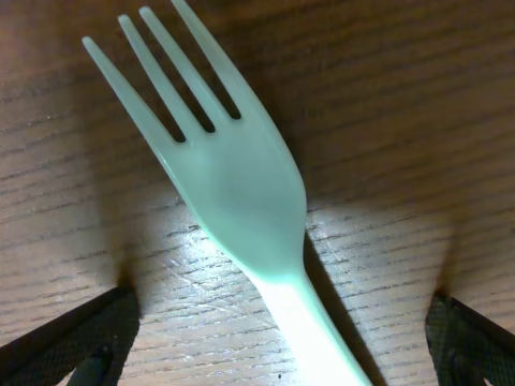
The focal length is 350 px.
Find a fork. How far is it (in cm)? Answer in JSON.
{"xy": [232, 171], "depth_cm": 7.2}
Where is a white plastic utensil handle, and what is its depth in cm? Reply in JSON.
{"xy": [327, 362], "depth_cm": 9.9}
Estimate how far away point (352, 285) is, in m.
0.090
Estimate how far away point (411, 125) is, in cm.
7.1
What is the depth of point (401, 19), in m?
0.062
